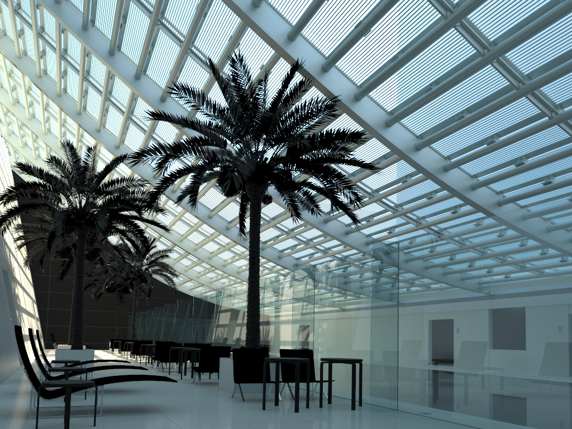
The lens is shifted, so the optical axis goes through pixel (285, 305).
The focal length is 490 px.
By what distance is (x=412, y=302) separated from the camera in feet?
24.2

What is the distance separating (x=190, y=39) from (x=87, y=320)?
29.1 m

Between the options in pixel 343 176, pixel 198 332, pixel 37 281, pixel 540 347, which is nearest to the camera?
pixel 540 347

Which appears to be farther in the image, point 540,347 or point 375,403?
point 375,403

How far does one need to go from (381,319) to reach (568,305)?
287 cm

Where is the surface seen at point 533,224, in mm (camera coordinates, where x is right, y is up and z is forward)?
(2807, 916, 5518)

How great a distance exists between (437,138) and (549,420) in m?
7.69

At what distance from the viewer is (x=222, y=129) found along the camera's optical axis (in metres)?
11.1

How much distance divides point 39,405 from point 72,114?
16.6 m

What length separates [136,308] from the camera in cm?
2755

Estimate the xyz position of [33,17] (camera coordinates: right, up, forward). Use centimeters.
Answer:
(-818, 932, 1579)

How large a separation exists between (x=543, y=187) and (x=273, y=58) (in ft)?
22.9

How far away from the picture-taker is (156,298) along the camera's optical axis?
3932 centimetres

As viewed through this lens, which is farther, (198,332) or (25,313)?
(25,313)

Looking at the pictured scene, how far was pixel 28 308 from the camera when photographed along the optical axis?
963 inches

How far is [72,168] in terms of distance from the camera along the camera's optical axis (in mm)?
14118

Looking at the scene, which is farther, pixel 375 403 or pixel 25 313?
pixel 25 313

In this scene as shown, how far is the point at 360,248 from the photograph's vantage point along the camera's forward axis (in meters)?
18.1

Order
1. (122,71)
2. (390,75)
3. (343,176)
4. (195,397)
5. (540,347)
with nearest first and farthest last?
1. (540,347)
2. (195,397)
3. (390,75)
4. (343,176)
5. (122,71)

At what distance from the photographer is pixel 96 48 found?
47.8 feet

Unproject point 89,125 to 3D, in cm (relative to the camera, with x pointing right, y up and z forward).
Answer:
(-812, 743, 2014)

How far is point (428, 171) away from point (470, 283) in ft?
20.7

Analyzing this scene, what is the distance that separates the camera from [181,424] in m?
5.90
